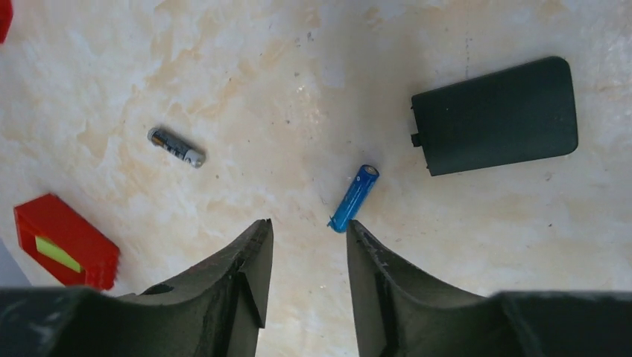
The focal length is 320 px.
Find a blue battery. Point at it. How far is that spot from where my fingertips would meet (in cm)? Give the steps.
Where the fingertips would meet: pixel (307, 225), depth ≈ 14.9 cm
Blue battery: pixel (367, 175), depth ≈ 16.4 cm
Forward = object depth - fingertip depth = 16.4 - 14.9 = 1.5 cm
Right of the fingertips ≈ 3.0 cm
Down from the fingertips ≈ -2.3 cm
Distance = √(forward² + right² + down²) = √(1.5² + 3.0² + (-2.3)²) = 4.1 cm
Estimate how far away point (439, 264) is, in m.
0.173
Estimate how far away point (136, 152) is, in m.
0.243
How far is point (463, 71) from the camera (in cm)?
13.2
